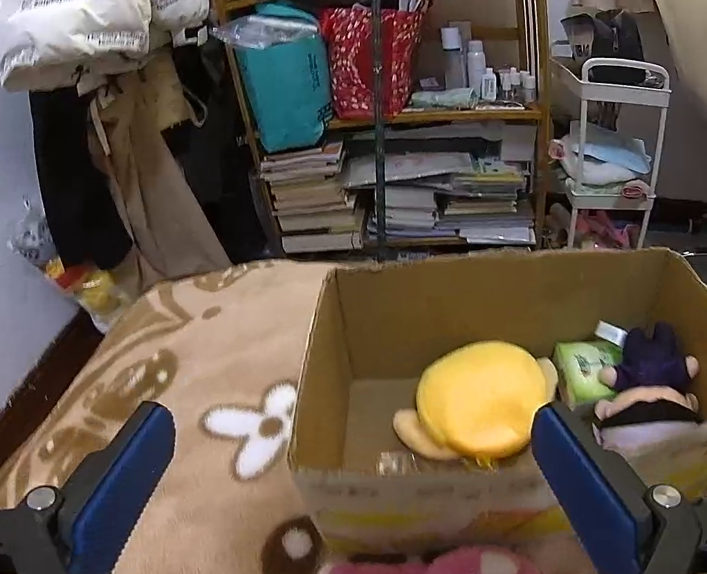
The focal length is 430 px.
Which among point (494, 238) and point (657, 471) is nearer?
point (657, 471)

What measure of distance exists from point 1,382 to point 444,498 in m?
1.18

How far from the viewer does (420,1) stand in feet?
2.43

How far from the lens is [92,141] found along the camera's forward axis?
2.522 ft

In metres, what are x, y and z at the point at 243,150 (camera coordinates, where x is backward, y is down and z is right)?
(-1.019, -0.345, -0.279)

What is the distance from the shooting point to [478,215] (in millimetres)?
1019

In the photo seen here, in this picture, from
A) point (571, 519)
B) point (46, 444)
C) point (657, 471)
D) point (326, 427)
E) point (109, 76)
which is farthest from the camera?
point (109, 76)

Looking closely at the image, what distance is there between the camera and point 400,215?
3.381 ft

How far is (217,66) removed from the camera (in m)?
0.97

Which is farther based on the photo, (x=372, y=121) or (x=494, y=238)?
(x=494, y=238)

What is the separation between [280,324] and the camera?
401mm

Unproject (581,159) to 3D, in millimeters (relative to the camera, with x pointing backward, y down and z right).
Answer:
(-715, -245, 440)

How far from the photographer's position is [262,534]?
23.0 centimetres

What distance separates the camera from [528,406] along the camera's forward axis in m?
0.24

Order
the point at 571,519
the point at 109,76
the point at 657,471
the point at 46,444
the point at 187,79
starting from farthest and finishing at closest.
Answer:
the point at 187,79 > the point at 109,76 > the point at 46,444 > the point at 657,471 > the point at 571,519

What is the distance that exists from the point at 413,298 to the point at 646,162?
795 millimetres

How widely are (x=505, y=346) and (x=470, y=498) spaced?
0.13 metres

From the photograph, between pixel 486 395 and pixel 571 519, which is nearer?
pixel 571 519

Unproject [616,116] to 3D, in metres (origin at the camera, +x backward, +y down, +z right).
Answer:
(-0.844, -0.417, 0.645)

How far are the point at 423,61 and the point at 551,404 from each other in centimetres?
99.3

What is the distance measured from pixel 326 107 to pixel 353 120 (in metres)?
0.07

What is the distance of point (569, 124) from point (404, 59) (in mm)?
418

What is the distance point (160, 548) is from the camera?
0.741 feet
